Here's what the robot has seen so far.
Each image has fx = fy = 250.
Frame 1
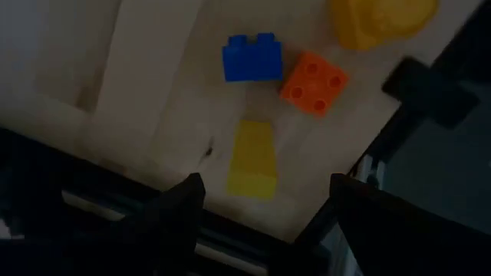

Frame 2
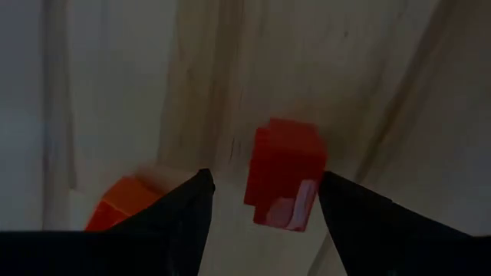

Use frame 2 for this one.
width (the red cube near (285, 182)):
25mm
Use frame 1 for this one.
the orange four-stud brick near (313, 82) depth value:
146mm
